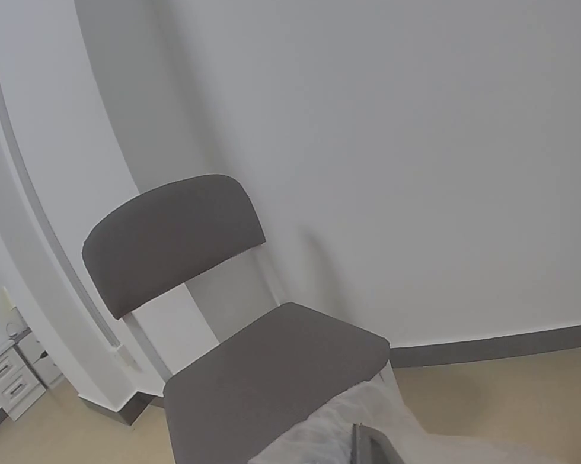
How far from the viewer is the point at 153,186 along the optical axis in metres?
0.747

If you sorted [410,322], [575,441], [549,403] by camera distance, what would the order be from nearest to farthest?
[575,441] → [549,403] → [410,322]

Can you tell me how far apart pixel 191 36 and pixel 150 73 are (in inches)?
6.20

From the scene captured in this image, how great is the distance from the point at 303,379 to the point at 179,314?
19.45 inches

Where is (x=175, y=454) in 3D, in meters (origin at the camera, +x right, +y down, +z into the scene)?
(-0.192, 0.334, 0.394)

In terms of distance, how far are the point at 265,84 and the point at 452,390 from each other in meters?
1.010

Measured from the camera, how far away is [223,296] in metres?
0.859

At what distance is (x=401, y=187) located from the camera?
2.383ft

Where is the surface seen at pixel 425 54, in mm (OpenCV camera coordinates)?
(281, -404, 592)

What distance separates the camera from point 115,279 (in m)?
0.591

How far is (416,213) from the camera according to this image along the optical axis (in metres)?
0.731

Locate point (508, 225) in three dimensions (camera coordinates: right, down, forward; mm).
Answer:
(531, -30, 634)

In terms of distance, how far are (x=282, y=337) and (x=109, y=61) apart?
2.562 feet

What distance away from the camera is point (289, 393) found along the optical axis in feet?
1.419

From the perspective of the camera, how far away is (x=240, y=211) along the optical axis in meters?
0.714

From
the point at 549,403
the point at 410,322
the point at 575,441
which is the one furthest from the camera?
the point at 410,322

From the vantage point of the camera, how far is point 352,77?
68.2cm

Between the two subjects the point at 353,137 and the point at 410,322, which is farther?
the point at 410,322

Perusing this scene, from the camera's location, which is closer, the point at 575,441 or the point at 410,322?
the point at 575,441

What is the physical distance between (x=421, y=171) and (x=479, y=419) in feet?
2.196

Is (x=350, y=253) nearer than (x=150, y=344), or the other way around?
(x=150, y=344)

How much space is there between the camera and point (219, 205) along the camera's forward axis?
0.695 m

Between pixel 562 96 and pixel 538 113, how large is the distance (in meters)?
0.071
